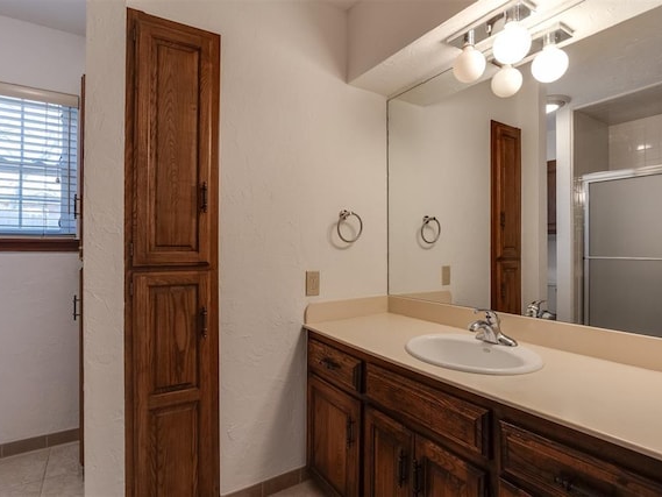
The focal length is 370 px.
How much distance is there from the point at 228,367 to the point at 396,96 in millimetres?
1724

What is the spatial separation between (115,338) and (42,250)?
46.0 inches

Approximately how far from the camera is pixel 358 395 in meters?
1.49

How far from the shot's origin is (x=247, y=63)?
5.61 ft

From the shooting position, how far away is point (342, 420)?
159cm

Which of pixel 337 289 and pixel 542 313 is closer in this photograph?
pixel 542 313

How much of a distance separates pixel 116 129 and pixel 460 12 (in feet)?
4.59

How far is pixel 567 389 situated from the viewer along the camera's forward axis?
1034mm

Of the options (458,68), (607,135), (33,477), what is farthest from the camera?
(33,477)

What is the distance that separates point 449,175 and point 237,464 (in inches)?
70.8

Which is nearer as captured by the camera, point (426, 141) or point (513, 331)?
point (513, 331)

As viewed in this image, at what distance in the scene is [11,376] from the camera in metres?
2.03

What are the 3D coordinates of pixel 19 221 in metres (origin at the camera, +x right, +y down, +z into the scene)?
(-1.86, -0.16, 2.11)

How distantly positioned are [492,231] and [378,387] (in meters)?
0.91

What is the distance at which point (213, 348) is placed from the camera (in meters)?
1.60

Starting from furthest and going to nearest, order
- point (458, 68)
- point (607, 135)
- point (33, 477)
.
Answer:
point (33, 477) → point (458, 68) → point (607, 135)

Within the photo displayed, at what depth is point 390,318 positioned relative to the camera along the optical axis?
2.00 m

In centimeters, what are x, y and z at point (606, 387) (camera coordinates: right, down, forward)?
(77, 39, 105)

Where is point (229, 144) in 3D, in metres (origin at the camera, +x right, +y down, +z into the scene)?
(-0.47, -0.47, 1.66)

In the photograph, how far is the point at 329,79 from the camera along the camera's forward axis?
6.42ft

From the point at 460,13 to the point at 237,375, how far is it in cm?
177

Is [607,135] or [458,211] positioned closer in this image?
[607,135]

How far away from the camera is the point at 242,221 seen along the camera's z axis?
5.57 feet
